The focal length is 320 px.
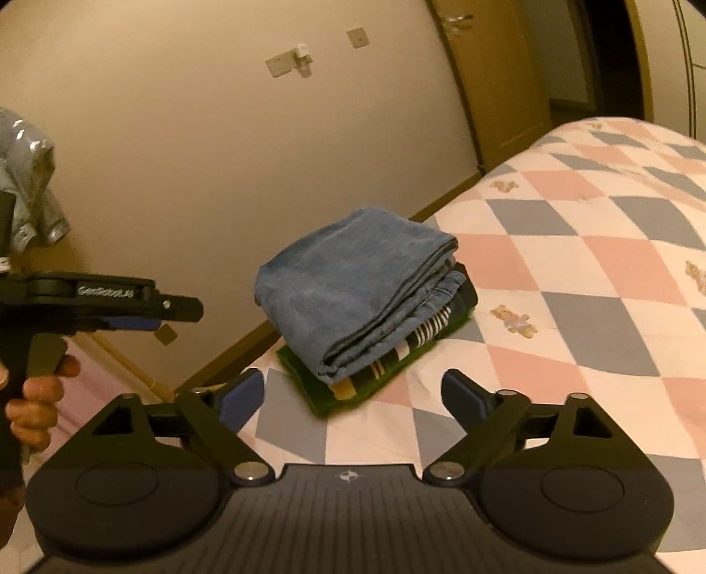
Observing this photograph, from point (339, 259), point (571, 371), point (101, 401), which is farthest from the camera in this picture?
point (101, 401)

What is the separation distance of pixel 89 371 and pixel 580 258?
121.4 cm

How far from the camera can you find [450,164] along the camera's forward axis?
168.0 centimetres

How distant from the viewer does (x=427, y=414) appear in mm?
402

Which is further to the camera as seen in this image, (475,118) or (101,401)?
(475,118)

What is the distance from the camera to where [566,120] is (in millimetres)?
2117

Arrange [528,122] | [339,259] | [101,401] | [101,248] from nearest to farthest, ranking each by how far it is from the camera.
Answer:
[339,259] < [101,401] < [101,248] < [528,122]

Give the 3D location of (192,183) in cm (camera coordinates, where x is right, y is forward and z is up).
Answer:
(-60.6, 115.1, 45.5)

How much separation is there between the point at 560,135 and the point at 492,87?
38.68 inches

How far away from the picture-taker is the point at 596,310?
390mm

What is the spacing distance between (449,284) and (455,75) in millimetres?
1628

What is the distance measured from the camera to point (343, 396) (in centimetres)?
42.2

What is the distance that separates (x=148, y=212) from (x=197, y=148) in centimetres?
32.0

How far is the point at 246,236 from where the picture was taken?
136.2 centimetres

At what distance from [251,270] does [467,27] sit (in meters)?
1.720

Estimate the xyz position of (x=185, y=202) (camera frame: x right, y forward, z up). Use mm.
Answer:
(-642, 1170, 381)

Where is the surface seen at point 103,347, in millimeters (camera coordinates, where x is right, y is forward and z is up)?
(-868, 939, -177)

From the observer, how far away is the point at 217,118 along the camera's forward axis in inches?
42.44

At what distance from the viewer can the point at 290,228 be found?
1.439 metres

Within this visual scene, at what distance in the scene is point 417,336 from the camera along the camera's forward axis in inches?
16.66

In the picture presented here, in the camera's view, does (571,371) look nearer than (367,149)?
Yes

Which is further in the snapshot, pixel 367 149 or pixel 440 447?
pixel 367 149

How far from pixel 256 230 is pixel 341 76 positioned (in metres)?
0.790
